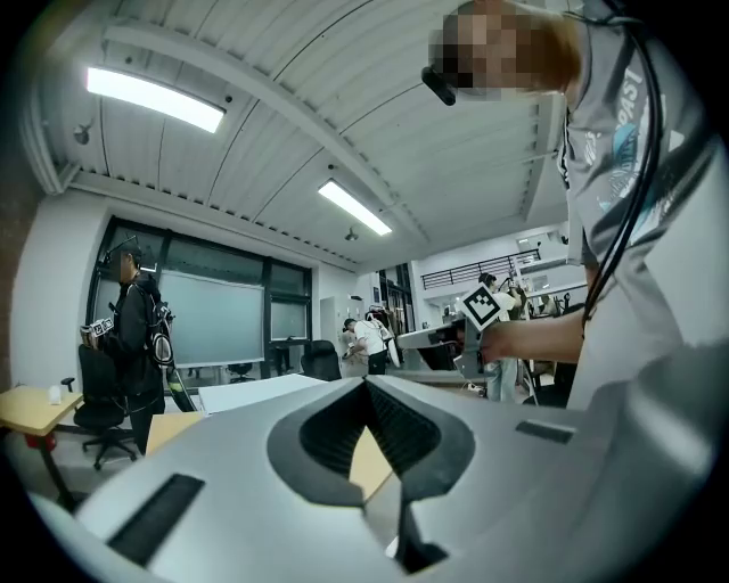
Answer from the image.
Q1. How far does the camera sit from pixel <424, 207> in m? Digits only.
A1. 2.45

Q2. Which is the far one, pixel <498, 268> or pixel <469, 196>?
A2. pixel <498, 268>

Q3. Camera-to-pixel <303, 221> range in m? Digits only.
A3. 2.55

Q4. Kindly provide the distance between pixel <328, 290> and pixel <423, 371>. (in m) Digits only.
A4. 2.69

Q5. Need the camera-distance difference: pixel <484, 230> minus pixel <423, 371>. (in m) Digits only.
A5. -0.58

